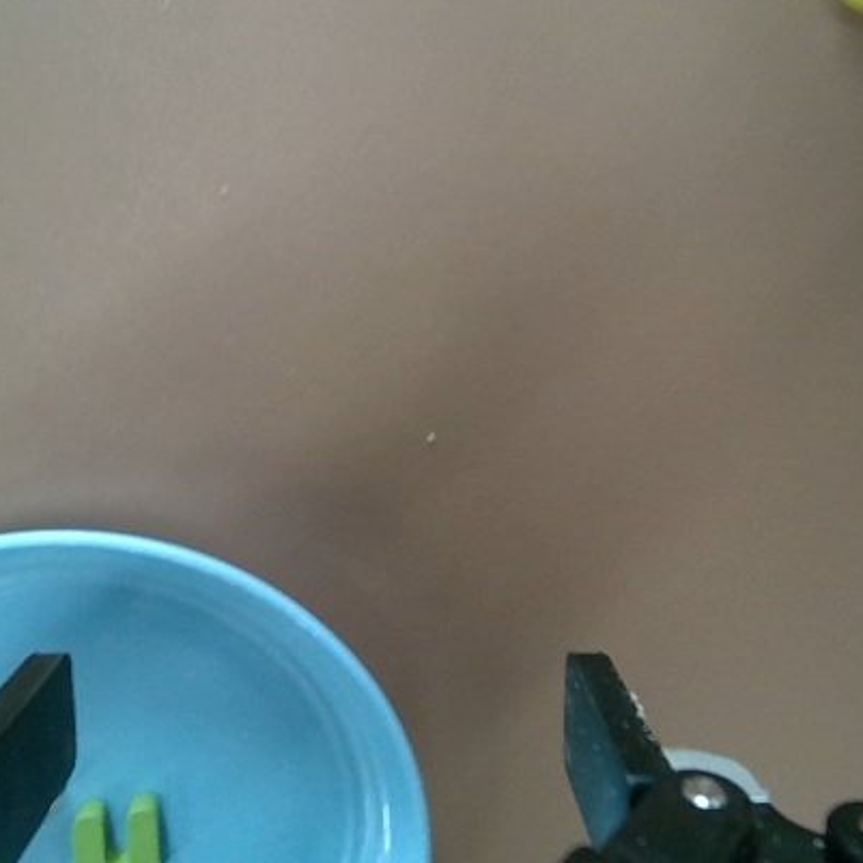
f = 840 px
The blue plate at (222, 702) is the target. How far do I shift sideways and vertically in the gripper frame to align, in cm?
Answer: 3.3 left / 4.2 down
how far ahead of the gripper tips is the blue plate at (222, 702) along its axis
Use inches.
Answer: 2.7
